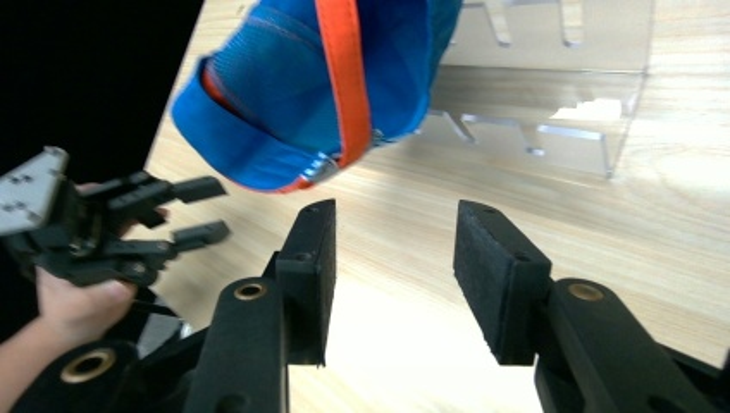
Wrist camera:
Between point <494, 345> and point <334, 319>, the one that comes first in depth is point <494, 345>.
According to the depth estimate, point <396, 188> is eleven inches from the camera.
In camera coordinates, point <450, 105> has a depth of eleven inches.
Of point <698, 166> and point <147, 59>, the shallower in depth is point <698, 166>.
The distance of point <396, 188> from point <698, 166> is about seven inches.
